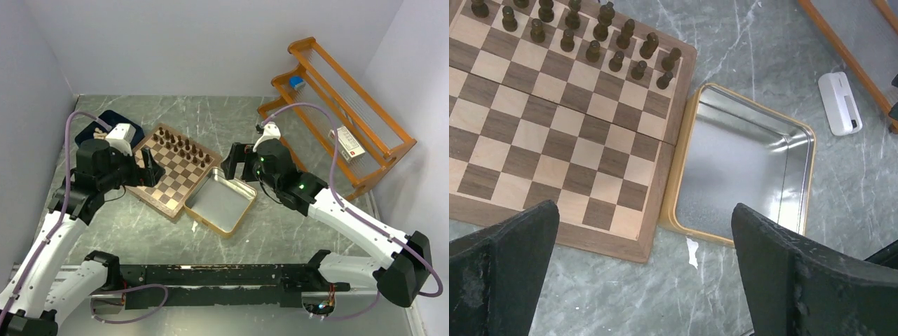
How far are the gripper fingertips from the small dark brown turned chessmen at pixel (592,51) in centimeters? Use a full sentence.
The separation between the fingertips and the small dark brown turned chessmen at pixel (592,51) measures 25.0 centimetres.
